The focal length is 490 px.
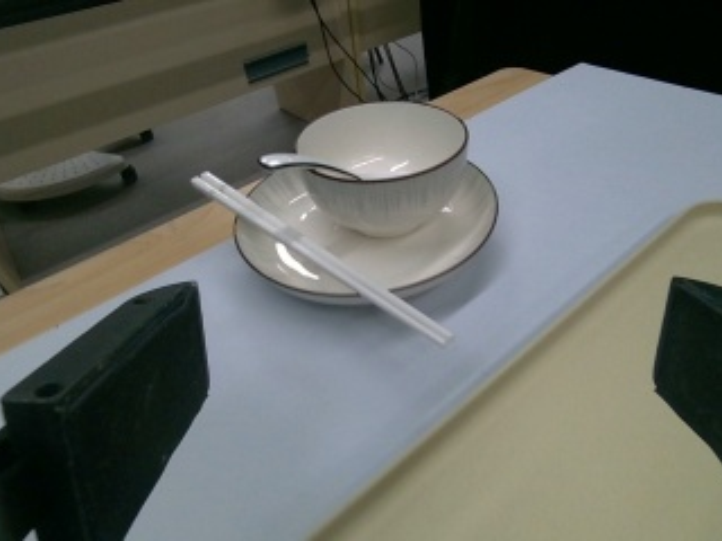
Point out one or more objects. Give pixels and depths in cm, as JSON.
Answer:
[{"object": "bowl", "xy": [384, 165], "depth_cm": 36.7}, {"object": "chopsticks", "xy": [319, 258], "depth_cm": 29.1}]

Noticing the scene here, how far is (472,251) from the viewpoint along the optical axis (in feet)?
0.95

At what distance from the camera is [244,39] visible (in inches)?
52.67

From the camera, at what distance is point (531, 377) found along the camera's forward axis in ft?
0.82

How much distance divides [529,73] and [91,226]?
1.47 m

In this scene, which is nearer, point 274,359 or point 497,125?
point 274,359

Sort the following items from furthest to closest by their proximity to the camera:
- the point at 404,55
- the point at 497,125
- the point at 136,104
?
the point at 404,55 → the point at 136,104 → the point at 497,125

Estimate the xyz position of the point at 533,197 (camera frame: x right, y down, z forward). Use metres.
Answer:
(0.134, -0.057, 0.375)

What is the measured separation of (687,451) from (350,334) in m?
0.18

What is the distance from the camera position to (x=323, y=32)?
1472 mm

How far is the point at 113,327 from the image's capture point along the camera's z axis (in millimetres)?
74

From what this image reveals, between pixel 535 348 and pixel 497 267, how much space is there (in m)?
0.08

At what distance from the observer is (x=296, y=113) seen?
198.7 cm

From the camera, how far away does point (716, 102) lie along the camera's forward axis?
0.46 m

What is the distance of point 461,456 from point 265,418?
0.334 feet

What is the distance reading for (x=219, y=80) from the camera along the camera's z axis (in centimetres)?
135.2

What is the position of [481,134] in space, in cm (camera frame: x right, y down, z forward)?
(11.4, -12.9, 45.9)

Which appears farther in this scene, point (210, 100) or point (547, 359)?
point (210, 100)
